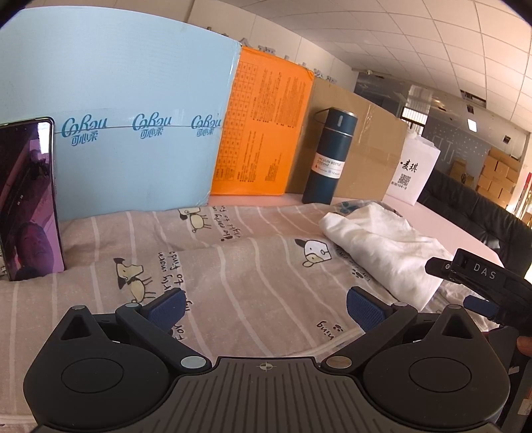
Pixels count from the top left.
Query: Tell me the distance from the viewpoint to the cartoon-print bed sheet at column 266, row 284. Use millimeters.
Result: I'd estimate 259 mm.
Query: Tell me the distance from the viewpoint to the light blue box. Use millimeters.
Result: I'd estimate 214 mm.
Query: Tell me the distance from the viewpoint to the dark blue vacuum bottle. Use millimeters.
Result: I'd estimate 438 mm.
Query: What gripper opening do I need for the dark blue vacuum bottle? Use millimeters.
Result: About 61 mm.
